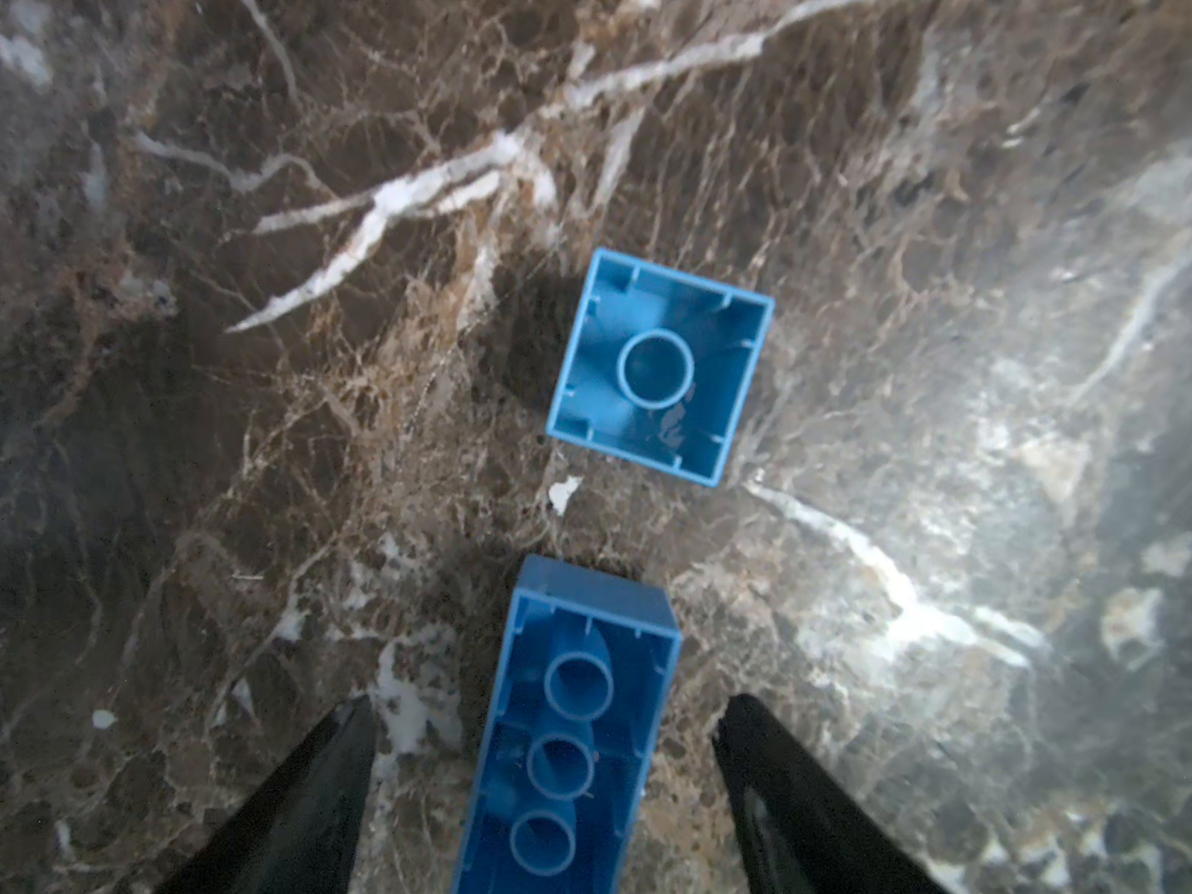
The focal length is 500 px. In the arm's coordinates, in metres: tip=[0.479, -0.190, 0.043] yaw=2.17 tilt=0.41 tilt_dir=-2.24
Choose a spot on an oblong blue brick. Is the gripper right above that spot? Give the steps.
Oblong blue brick: pixel (572, 736)
Going straight down, the gripper lands at: (542, 704)
Gap right in the picture ≈ 0.007 m
Gap up in the picture ≈ -0.005 m
Picture right, in the arm's axes = (cos(yaw), sin(yaw)) = (cos(2.17), sin(2.17)) = (-0.564, 0.826)
Picture up, in the arm's axes = (-sin(yaw), cos(yaw)) = (-0.826, -0.564)
Move = gap right × picture right + gap up × picture up = 0.007 × (-0.564, 0.826) + (-0.005) × (-0.826, -0.564) = (0.000, 0.009) m
Goal = tip + move = (0.479, -0.190) + (0.000, 0.009) = (0.479, -0.181) m
Length of the move = √(0.000² + 0.009²) = 0.009 m
Lined up (within 0.02 m)? 0.009 < 0.02, so yes
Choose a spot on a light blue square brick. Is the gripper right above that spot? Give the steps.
Light blue square brick: pixel (660, 367)
Going straight down, the gripper lands at: (542, 704)
Gap right in the picture ≈ 0.023 m
Gap up in the picture ≈ 0.062 m
Picture right, in the arm's axes = (cos(yaw), sin(yaw)) = (cos(2.17), sin(2.17)) = (-0.564, 0.826)
Picture up, in the arm's axes = (-sin(yaw), cos(yaw)) = (-0.826, -0.564)
Move = gap right × picture right + gap up × picture up = 0.023 × (-0.564, 0.826) + 0.062 × (-0.826, -0.564) = (-0.064, -0.016) m
Goal = tip + move = (0.479, -0.190) + (-0.064, -0.016) = (0.415, -0.206) m
Length of the move = √((-0.064)² + (-0.016)²) = 0.066 m
Lined up (within 0.02 m)? 0.066 ≥ 0.02, so no
